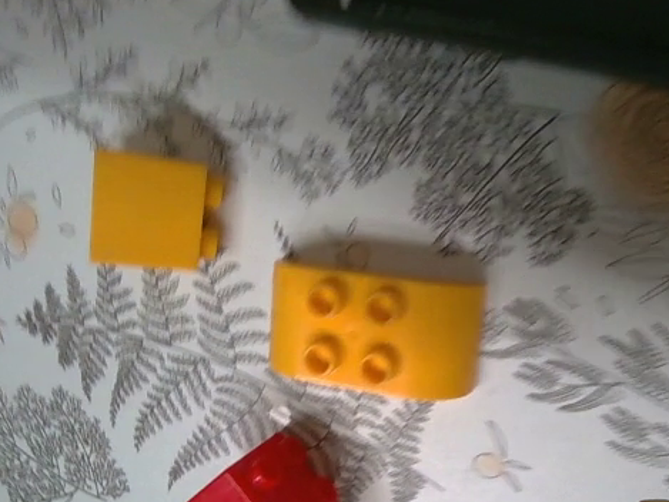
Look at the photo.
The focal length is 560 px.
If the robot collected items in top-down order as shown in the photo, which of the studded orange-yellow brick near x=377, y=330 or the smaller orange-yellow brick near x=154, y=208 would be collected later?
the studded orange-yellow brick
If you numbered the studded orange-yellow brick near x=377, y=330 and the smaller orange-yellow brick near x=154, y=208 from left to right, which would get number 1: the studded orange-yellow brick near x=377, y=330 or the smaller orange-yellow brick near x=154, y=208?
the smaller orange-yellow brick
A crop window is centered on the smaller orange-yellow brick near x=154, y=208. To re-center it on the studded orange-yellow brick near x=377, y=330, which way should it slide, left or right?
right
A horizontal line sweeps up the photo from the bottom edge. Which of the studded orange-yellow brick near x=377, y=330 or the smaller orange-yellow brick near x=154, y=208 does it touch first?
the studded orange-yellow brick
